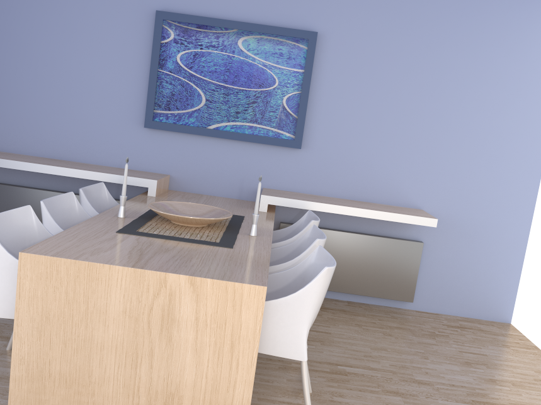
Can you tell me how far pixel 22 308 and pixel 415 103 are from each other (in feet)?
10.7

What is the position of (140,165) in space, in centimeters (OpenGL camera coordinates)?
(-106, 30, -452)

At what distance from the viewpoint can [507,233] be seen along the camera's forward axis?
14.8 ft

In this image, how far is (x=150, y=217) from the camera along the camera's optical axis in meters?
3.28

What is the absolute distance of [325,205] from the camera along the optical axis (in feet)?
13.3

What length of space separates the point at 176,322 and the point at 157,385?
287 millimetres

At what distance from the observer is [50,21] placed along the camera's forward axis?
439 centimetres

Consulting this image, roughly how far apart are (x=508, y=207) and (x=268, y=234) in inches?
90.1

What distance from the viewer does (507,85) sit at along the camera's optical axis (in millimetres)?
4366

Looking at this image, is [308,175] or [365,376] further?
[308,175]

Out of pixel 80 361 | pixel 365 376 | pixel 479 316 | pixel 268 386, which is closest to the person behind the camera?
pixel 80 361

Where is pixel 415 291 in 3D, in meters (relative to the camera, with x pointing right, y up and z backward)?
(1.20, -0.74, -4.61)

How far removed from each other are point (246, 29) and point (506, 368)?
9.93 ft

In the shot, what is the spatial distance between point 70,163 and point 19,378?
2.36 metres

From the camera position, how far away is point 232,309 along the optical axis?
224cm

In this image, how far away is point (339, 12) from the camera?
4.32 metres

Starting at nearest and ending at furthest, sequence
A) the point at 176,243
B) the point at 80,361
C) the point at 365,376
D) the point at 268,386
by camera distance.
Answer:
the point at 80,361, the point at 176,243, the point at 268,386, the point at 365,376

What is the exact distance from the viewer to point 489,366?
11.9 feet

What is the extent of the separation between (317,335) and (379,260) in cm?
103

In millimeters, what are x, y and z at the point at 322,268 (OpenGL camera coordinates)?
(254, -320, -2717)

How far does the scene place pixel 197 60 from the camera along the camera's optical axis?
4331mm

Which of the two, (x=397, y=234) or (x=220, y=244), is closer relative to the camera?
(x=220, y=244)
